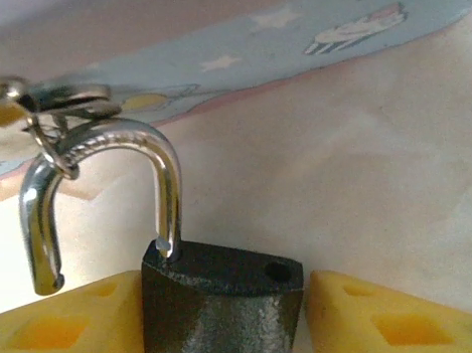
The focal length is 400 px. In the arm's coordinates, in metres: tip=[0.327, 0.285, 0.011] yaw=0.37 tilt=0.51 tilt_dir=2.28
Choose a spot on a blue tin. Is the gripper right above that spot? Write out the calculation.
Blue tin: at (340, 20)
Spot straight below the gripper: (232, 290)
Offset right in the picture ≈ 0.023 m
Offset up in the picture ≈ 0.051 m
Picture right, in the arm's axes = (cos(yaw), sin(yaw)) = (cos(0.37), sin(0.37)) = (0.932, 0.362)
Picture up, in the arm's axes = (-sin(yaw), cos(yaw)) = (-0.362, 0.932)
Move = offset right × picture right + offset up × picture up = 0.023 × (0.932, 0.362) + 0.051 × (-0.362, 0.932) = (0.003, 0.056) m
Goal = tip + move = (0.327, 0.285) + (0.003, 0.056) = (0.330, 0.341) m
Distance to move = √(0.003² + 0.056²) = 0.056 m
Lined up (within 0.02 m)? 0.056 ≥ 0.02, so no
